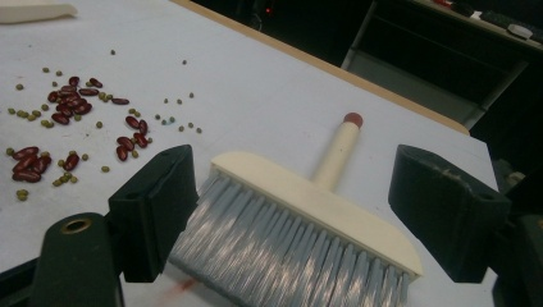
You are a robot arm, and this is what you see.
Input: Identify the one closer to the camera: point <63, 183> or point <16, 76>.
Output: point <63, 183>
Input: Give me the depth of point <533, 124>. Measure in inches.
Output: 52.6
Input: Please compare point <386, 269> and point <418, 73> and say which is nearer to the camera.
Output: point <386, 269>
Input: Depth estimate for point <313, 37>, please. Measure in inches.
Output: 68.6
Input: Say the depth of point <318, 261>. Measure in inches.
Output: 7.0
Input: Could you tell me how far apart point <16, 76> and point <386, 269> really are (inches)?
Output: 13.6
